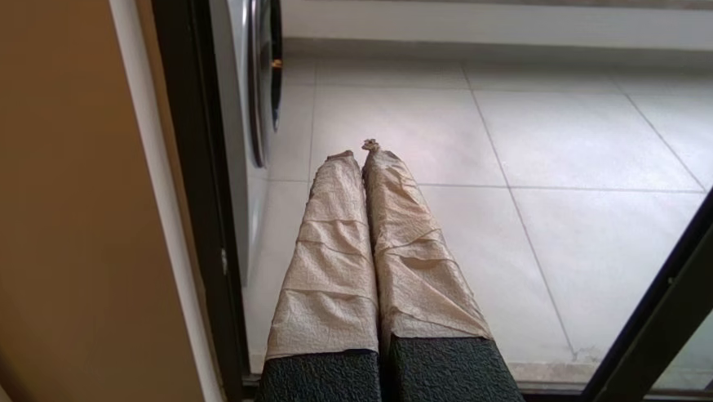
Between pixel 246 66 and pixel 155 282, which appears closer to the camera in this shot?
pixel 155 282

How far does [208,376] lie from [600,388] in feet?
2.398

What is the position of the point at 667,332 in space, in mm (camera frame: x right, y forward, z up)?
(519, 928, -221)

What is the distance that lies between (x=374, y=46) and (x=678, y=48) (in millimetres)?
1282

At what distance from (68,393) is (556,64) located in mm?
2102

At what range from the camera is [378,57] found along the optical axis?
7.368 feet

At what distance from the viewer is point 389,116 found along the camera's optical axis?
193.8cm

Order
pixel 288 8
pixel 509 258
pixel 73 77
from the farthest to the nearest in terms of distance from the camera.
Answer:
pixel 288 8 > pixel 509 258 > pixel 73 77

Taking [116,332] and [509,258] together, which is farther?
[509,258]

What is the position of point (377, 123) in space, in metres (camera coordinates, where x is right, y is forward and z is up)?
(0.070, 1.901, 0.274)

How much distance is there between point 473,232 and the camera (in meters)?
1.523

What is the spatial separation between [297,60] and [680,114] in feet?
4.804

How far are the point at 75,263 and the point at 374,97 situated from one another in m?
1.498

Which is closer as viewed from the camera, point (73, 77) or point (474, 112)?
point (73, 77)

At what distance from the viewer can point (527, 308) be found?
133.8 cm

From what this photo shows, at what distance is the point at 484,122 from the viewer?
1.936 metres

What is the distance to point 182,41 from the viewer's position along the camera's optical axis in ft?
1.771

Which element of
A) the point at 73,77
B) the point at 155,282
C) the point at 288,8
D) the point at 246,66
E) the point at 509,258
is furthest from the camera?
the point at 288,8

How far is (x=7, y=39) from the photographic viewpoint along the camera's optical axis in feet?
1.483

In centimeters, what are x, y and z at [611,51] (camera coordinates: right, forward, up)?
(107.5, 232.7, 63.5)

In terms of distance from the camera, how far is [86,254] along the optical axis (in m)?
0.641

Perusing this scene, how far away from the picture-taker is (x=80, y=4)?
1.410 feet

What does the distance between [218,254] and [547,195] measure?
1.199 metres
